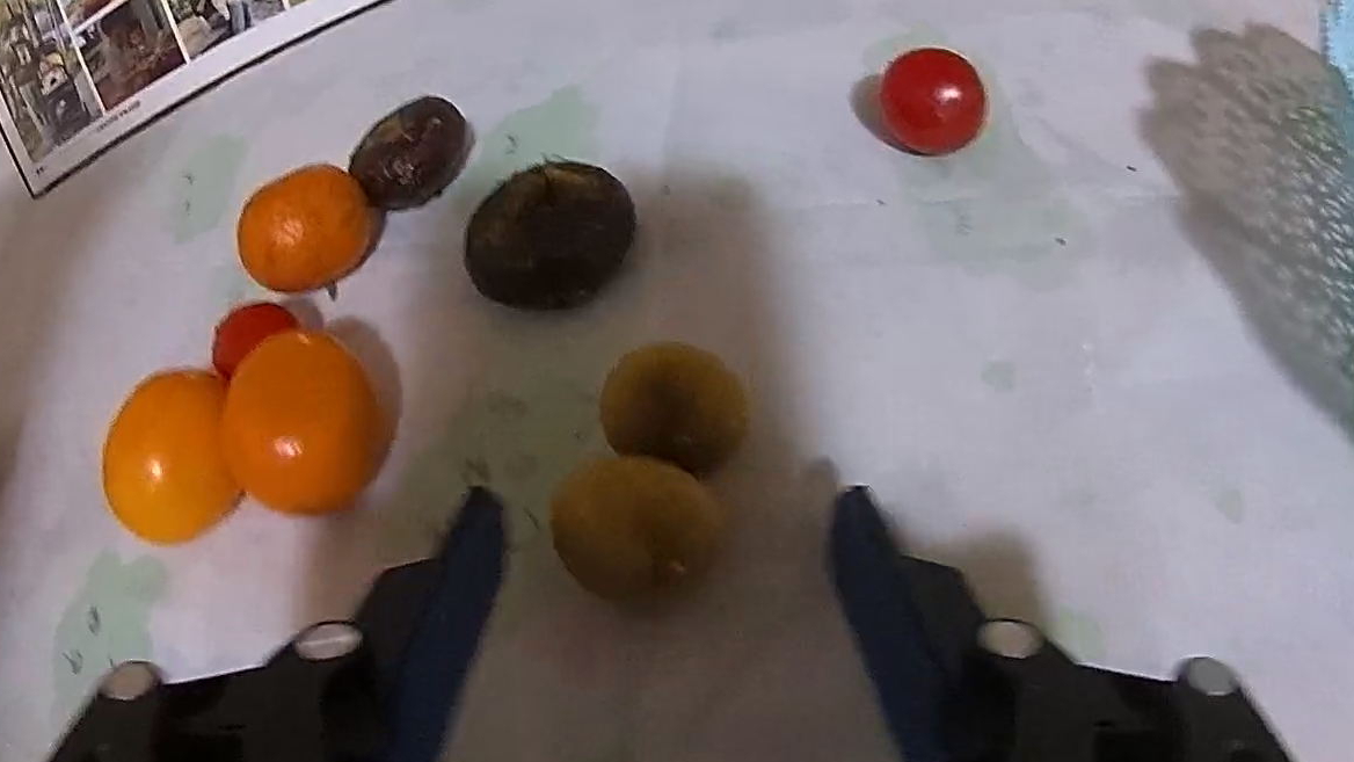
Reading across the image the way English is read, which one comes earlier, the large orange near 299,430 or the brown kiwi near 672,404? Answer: the large orange
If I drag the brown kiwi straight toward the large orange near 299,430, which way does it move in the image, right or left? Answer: left
